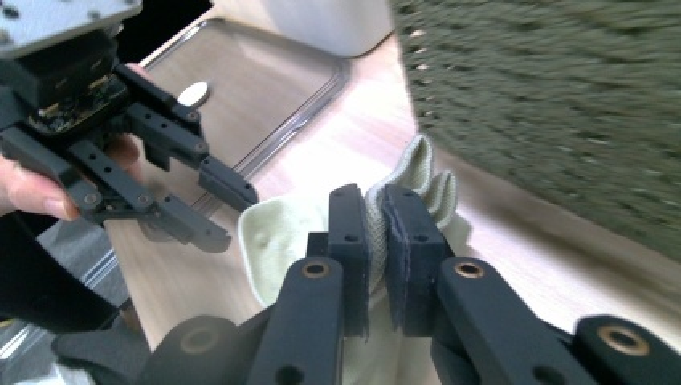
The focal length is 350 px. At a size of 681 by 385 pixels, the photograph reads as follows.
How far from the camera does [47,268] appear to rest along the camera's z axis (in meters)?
0.401

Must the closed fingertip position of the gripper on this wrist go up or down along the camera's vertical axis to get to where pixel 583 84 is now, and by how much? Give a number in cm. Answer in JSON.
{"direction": "up", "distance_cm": 4.2}

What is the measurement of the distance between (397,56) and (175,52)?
30.8cm

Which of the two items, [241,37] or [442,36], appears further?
[241,37]

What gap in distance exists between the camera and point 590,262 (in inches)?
5.80

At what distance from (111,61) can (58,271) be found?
14.25 inches

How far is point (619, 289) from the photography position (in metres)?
0.138

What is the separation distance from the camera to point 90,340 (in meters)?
0.304

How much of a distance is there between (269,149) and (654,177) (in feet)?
0.710

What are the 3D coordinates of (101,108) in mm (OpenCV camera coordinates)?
(-125, -44, 182)

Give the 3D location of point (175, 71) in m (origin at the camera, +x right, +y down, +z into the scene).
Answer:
(-0.190, -0.139, 0.403)

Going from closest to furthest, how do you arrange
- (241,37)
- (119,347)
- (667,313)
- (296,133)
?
1. (667,313)
2. (296,133)
3. (119,347)
4. (241,37)

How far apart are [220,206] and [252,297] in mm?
79

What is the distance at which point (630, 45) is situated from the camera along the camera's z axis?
3.83 inches

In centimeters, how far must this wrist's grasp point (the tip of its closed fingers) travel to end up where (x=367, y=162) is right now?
11.4

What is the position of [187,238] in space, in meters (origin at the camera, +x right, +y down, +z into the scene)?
(-0.081, 0.025, 0.184)

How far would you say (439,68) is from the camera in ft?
0.526

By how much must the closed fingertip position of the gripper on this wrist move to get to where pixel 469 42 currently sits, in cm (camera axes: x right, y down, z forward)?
(4.3, -6.5, 2.5)

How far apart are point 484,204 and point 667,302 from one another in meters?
0.077

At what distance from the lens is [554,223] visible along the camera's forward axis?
6.35 inches

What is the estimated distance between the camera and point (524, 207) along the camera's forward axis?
0.171 meters

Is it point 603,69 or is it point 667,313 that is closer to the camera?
point 603,69

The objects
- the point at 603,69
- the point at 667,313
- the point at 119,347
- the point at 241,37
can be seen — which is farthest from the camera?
the point at 241,37

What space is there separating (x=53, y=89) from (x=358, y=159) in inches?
6.38

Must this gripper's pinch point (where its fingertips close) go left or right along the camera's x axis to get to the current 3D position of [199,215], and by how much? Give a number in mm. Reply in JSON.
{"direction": "left", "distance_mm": 81}

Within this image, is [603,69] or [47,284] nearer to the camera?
[603,69]

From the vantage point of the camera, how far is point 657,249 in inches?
5.48
